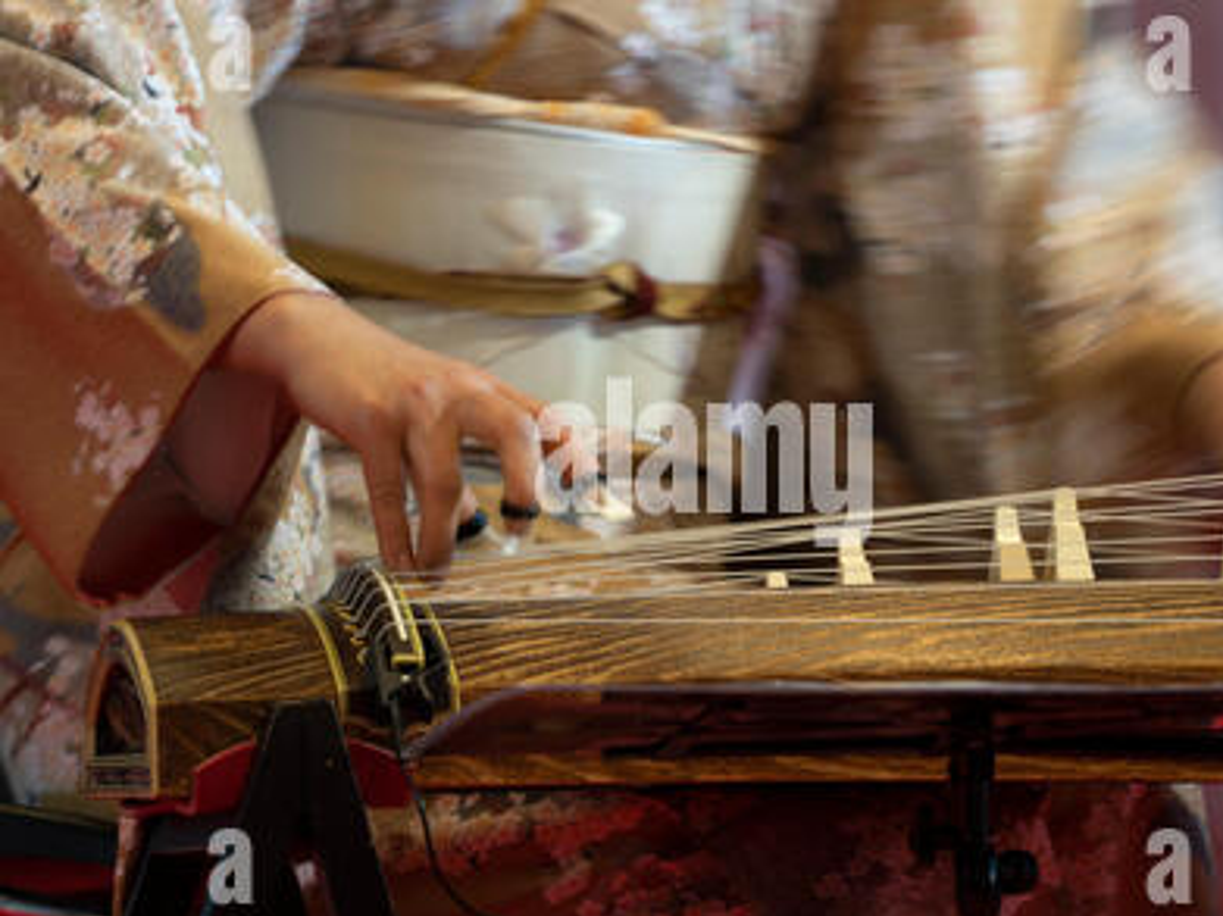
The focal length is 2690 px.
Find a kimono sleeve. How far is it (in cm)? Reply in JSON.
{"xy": [1149, 254], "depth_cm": 171.9}
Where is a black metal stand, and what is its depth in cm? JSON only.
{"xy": [279, 839], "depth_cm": 111.4}
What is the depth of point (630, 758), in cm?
118.7
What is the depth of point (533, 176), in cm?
157.1
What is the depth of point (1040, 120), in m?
1.74
